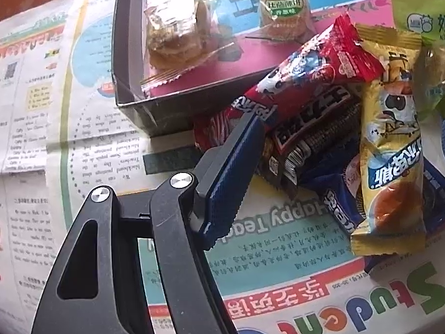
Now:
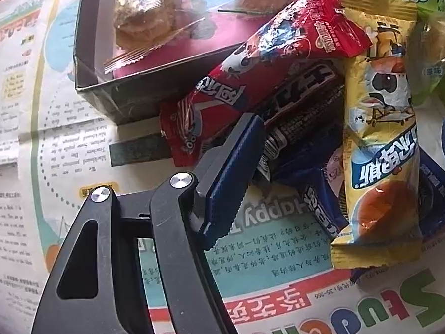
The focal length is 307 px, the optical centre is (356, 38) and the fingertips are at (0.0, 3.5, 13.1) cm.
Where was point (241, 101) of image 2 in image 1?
[272, 118]
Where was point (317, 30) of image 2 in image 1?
[340, 59]
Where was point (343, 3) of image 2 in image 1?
[361, 36]
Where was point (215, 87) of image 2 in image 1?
[251, 106]
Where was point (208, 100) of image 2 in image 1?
[244, 116]
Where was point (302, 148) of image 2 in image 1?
[323, 158]
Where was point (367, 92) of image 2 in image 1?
[381, 110]
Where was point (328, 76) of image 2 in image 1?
[345, 96]
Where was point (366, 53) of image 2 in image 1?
[380, 78]
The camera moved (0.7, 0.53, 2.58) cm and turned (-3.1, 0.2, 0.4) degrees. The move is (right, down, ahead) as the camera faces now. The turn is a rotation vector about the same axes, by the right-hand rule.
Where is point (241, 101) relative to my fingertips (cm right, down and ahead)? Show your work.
Match in image 1: (272, 118)
Lens distortion: too large to triangulate
Estimated depth ≈ 12.4 cm
Right of the camera ≈ -5.0 cm
Down from the camera ≈ 2.8 cm
From the fingertips = (right, down, depth) - fingertips = (-5.0, 2.8, 12.4) - (0.0, 3.5, 13.1) = (-5.0, -0.7, -0.7) cm
Between the fingers? maybe
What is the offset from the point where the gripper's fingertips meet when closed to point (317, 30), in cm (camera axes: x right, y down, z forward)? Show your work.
Match in image 1: (340, 59)
Lens distortion: small
With the camera's turn undone = (340, 59) rotated by (3.1, -0.2, -0.4) degrees = (339, 42)
Parallax in x = 339 - 317 = 22 px
Pixels from centre = 339 - 356 = -17 px
Depth = (focal length · move right - pixels from centre · move ahead) / parallax = (307 · 0.7 - (-17) · 2.58) / 22 = (214.9 - (-43.86)) / 22 = 258.76 / 22 = 11.8 cm
Right of the camera = (x - centre x) · depth / focal length = (317 - 356) · 11.8 / 307 = -1.5 cm
Down from the camera = (y - centre y) · depth / focal length = (30 - 38) · 11.8 / 307 = -0.3 cm
From the fingertips = (right, down, depth) - fingertips = (-1.5, -0.3, 11.8) - (0.0, 3.5, 13.1) = (-1.5, -3.8, -1.3) cm
Between the fingers? no
